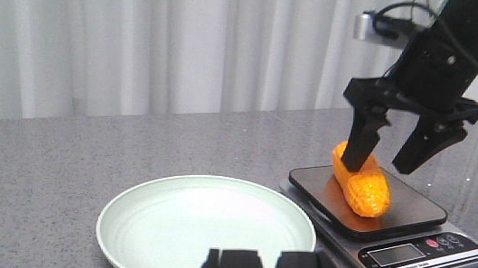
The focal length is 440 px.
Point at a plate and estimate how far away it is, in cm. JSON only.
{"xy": [158, 228], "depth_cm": 43.4}
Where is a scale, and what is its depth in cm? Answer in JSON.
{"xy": [403, 248], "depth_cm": 42.5}
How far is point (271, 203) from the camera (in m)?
0.477
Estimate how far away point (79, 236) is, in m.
0.418
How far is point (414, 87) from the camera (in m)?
0.392
